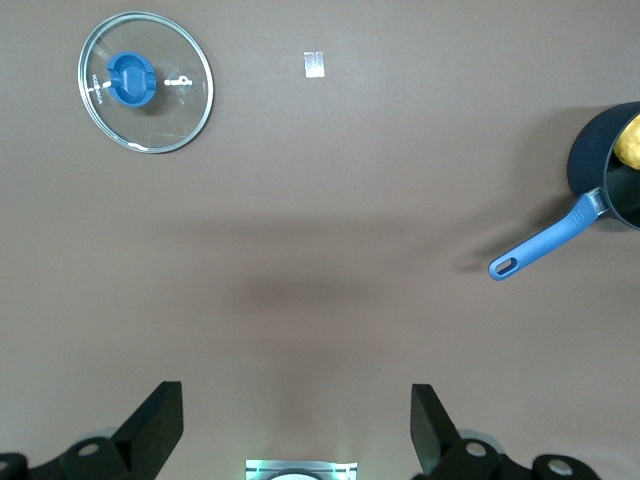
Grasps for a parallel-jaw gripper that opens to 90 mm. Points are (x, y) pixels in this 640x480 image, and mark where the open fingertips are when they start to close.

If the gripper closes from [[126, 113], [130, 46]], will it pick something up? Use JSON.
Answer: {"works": true}

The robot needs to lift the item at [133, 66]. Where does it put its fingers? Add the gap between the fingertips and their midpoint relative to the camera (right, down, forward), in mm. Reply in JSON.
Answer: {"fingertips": [[136, 115], [145, 48]], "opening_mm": 80, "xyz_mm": [-228, -202, 481]}

